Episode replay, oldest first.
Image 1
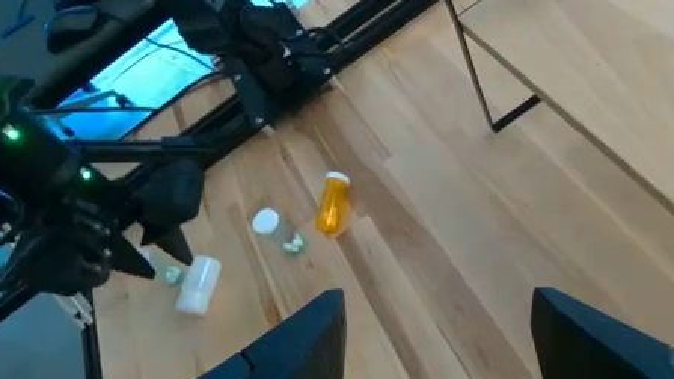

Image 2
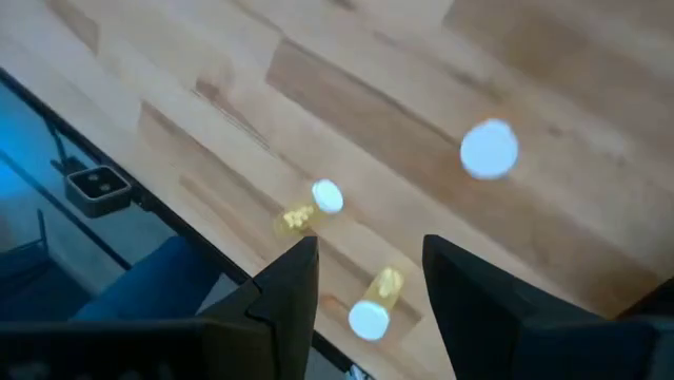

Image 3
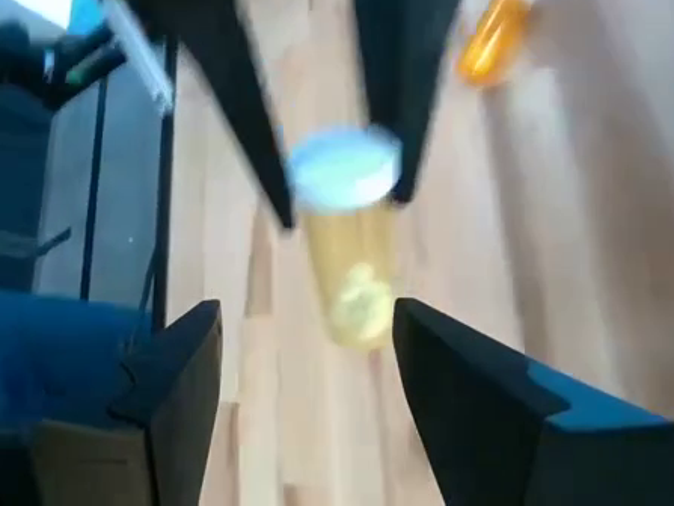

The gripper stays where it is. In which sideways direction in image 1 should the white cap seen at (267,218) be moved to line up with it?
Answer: Right.
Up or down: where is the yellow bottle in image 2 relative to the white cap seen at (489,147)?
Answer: Down.
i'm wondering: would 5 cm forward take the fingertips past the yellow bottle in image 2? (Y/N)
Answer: N.
